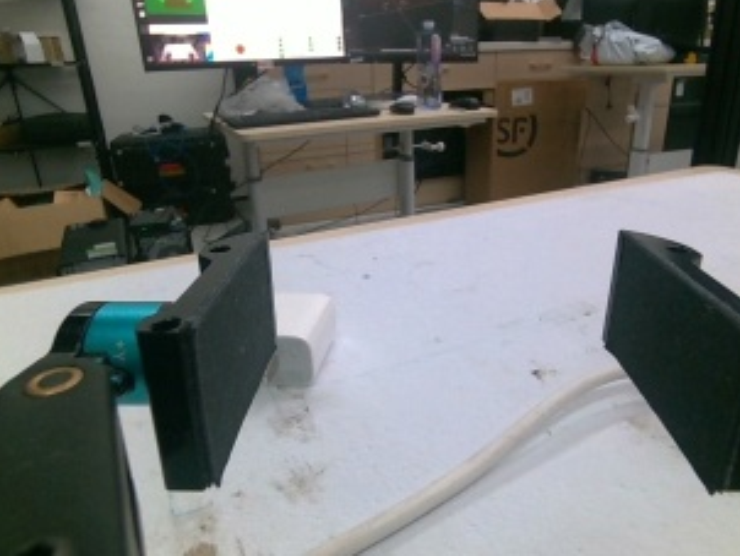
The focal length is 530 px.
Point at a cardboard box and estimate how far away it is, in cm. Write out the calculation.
Pixel: (525, 148)
Edge pixels: (469, 140), (579, 140)
Apparent span = 579 - 469 = 110 px
Real span ≈ 57.7 cm
Distance = focal length * real span / apparent span = 530 * 57.7 / 110 = 278.0 cm
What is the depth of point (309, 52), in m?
1.690
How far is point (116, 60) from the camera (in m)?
2.662
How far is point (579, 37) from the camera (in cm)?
247.2
